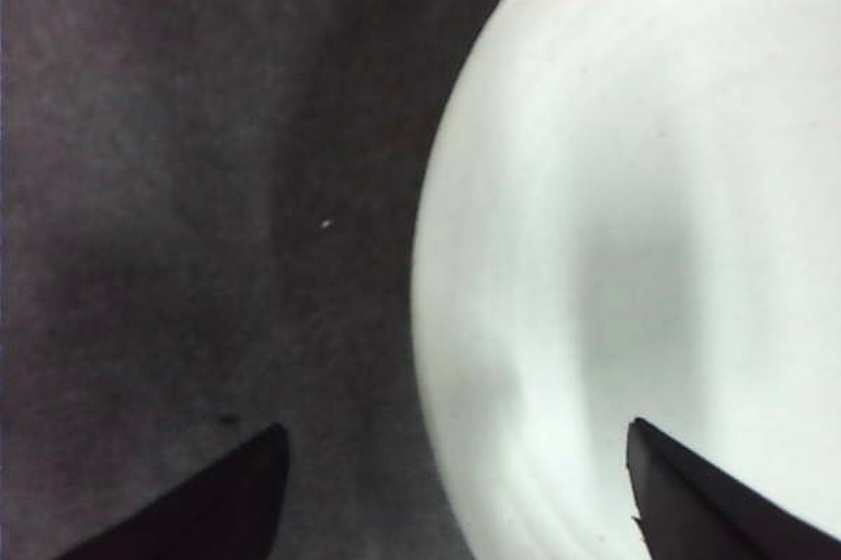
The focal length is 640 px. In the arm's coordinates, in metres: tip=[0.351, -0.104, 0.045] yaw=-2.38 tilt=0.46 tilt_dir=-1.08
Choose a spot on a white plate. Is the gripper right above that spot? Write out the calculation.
White plate: pixel (702, 230)
Where the gripper would land: (463, 438)
Gap right in the picture ≈ 0.059 m
Gap up in the picture ≈ 0.045 m
Picture right, in the arm's axes = (cos(yaw), sin(yaw)) = (cos(-2.38), sin(-2.38)) = (-0.724, -0.690)
Picture up, in the arm's axes = (-sin(yaw), cos(yaw)) = (0.690, -0.724)
Move = gap right × picture right + gap up × picture up = 0.059 × (-0.724, -0.690) + 0.045 × (0.690, -0.724) = (-0.012, -0.073) m
New position = tip + move = (0.351, -0.104) + (-0.012, -0.073) = (0.339, -0.177) m
Distance to move = √((-0.012)² + (-0.073)²) = 0.074 m
Lined up (within 0.02 m)? 0.074 ≥ 0.02, so no
